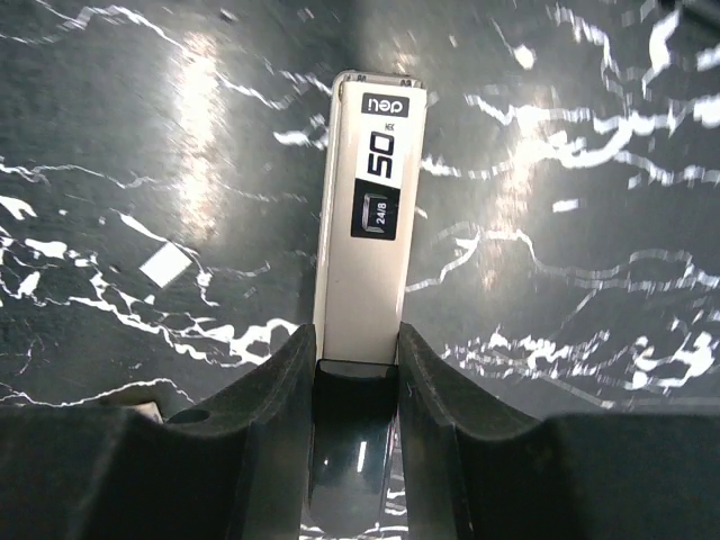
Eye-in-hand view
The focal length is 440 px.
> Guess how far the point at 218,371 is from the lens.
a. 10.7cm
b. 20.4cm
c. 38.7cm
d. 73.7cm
b
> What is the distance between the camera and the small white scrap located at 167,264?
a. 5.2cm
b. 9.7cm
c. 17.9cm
c
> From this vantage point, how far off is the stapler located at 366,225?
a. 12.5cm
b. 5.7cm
a
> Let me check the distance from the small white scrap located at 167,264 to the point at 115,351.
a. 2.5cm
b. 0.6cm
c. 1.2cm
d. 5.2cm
d
